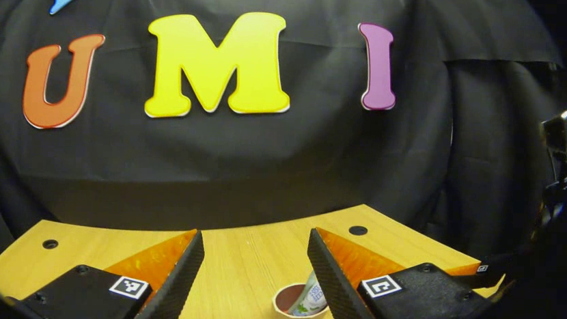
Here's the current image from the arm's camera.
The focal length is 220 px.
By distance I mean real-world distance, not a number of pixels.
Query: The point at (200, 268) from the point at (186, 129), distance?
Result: 34.3 centimetres
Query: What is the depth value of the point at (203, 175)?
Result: About 47.5 centimetres from the camera.
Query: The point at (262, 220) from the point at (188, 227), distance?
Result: Around 19.9 centimetres, point to point.
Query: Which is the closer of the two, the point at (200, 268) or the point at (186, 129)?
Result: The closer one is the point at (200, 268).
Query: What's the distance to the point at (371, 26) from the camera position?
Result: It's about 51.2 centimetres away.
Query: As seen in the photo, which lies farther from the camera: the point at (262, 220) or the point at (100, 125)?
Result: The point at (262, 220) sits farther back.
